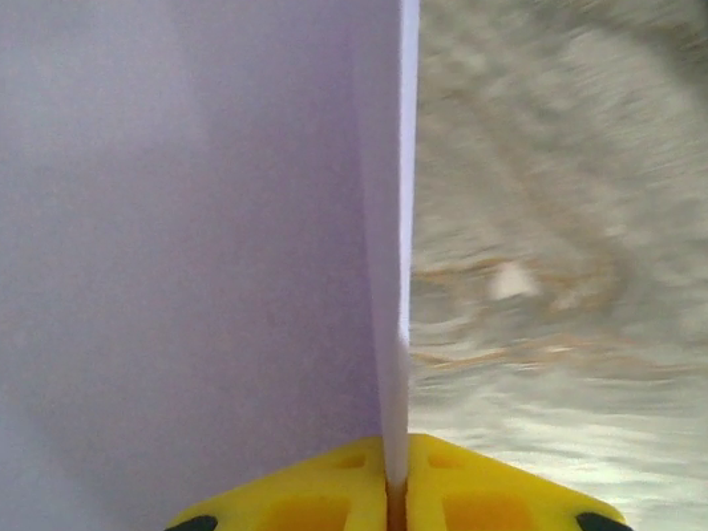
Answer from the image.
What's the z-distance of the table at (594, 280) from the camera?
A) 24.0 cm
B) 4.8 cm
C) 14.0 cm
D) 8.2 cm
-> A)
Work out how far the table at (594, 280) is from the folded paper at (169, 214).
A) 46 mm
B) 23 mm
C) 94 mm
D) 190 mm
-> D)
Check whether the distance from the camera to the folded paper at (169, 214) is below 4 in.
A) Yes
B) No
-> B)
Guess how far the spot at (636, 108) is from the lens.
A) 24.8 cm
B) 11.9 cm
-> A)
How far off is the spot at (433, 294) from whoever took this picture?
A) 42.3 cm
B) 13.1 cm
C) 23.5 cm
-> C)
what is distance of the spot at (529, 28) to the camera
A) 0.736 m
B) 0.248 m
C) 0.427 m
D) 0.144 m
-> B)
